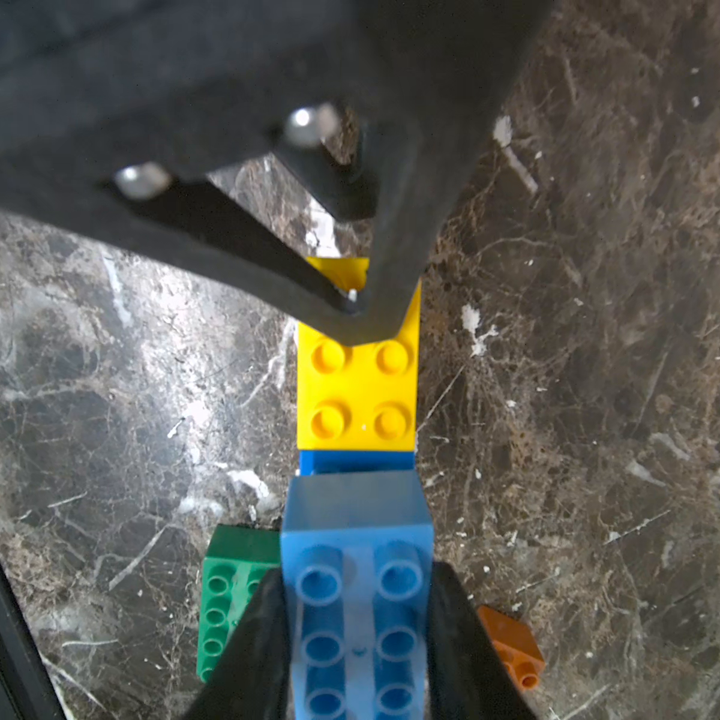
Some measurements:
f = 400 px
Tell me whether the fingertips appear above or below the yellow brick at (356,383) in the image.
In the image, the fingertips are below the yellow brick at (356,383).

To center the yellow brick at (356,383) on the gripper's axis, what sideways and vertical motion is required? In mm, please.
Move 1 millimeter left and 36 millimeters up.

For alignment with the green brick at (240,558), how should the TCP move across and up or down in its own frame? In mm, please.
It's 49 millimeters left and 57 millimeters down in the gripper's frame.

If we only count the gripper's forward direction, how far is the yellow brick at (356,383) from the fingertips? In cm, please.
About 2.8 centimeters, forward only.

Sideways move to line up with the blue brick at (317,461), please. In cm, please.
Maybe 1.2 centimeters left.

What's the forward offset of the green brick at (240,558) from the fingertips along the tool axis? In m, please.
Looks like 0.054 meters.

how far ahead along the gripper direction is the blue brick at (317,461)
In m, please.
Roughly 0.025 meters ahead of the tips.

